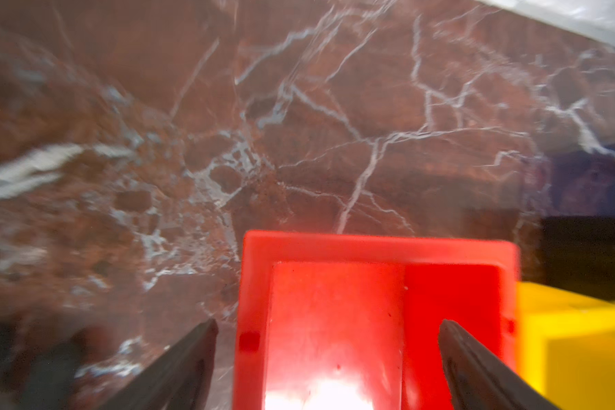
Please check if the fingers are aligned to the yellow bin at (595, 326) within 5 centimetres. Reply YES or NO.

NO.

